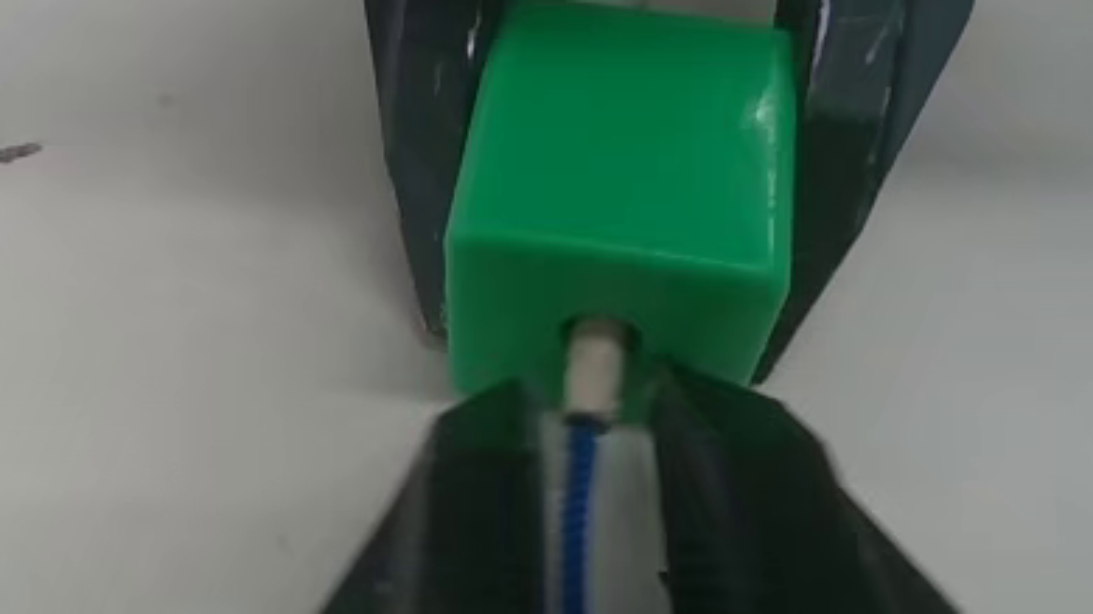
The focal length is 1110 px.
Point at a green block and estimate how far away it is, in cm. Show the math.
Location: (631, 138)
Edge pixels: (458, 191), (791, 214)
Size in the image = √((791 − 458)² + (214 − 191)²) = 334 px
Physical size ≈ 2.8 cm
Distance from the camera = focal length × physical size ÷ size in the image = 1110 × 2.8 ÷ 334 = 9.3 cm
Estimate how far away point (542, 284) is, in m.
0.094
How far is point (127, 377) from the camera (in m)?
0.117
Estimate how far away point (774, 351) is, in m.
0.114
